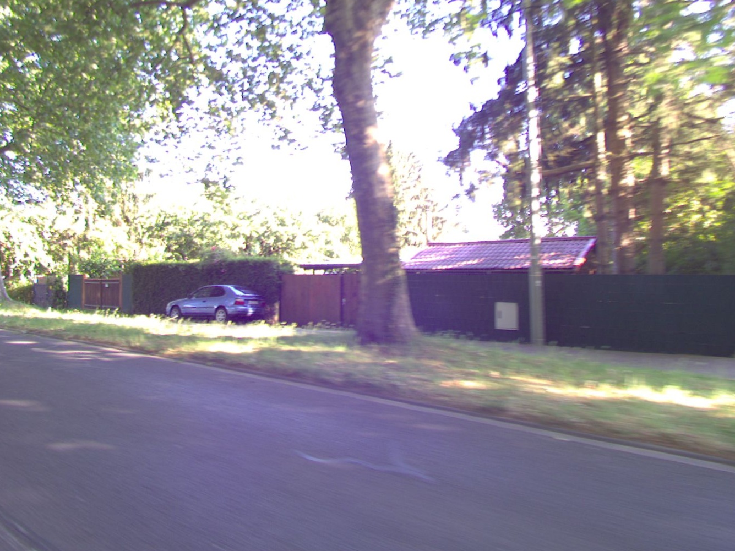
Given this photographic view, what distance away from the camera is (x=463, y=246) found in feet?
67.2

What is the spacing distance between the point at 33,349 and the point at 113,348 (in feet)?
5.23

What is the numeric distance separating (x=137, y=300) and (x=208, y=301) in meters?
7.70

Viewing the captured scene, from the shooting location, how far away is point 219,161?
13.5 metres

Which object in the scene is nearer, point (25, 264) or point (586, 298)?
point (586, 298)

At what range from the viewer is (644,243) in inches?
602

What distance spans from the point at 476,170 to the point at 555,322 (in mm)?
4476

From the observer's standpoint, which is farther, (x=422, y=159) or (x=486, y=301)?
(x=486, y=301)

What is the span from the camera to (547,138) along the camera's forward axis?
1471 cm

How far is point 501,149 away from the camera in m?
16.3

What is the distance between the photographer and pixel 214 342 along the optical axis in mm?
9717

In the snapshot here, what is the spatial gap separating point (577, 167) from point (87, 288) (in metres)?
24.9

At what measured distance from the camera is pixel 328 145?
14163 mm

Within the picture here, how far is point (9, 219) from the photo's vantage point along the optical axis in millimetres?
30556

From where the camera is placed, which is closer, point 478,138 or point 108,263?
point 478,138

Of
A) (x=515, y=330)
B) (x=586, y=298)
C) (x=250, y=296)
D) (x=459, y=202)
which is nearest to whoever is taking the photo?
(x=586, y=298)

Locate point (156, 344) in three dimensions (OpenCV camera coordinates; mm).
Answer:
(-3787, 1193, 9639)

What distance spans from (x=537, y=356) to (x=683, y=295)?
12.6 ft

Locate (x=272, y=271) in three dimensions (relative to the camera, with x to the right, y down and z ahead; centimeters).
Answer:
(-353, -15, 2009)

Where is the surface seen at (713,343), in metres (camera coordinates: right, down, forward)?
(7.02, 1.33, 11.76)

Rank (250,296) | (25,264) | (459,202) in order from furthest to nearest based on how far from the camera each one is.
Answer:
(25,264), (250,296), (459,202)

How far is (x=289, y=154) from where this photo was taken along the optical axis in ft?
46.2

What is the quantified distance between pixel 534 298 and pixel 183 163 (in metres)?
9.72
